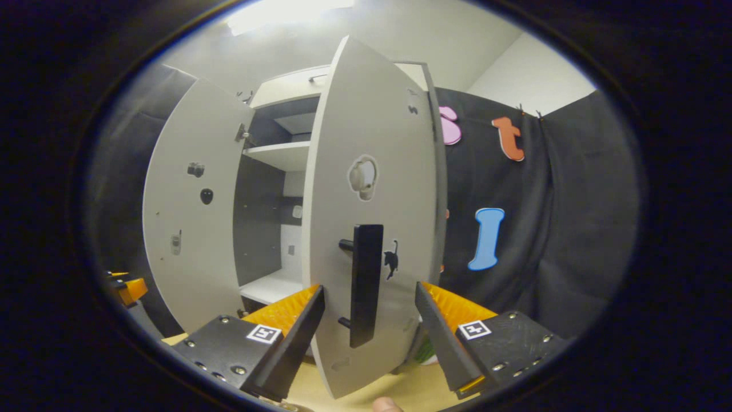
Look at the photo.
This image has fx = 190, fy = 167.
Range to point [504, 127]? 617 millimeters
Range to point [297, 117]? 474 millimeters
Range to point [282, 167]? 553 millimeters
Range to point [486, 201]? 664 millimeters
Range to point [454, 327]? 75 millimeters
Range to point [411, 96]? 282 millimeters
